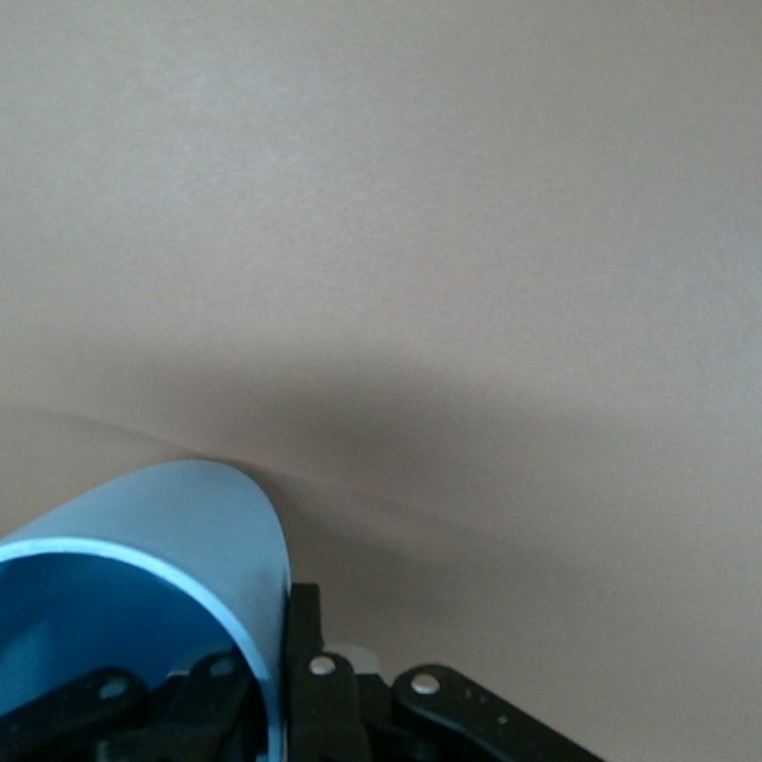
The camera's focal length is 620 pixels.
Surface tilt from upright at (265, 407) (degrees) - 90 degrees
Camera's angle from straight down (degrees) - 13 degrees
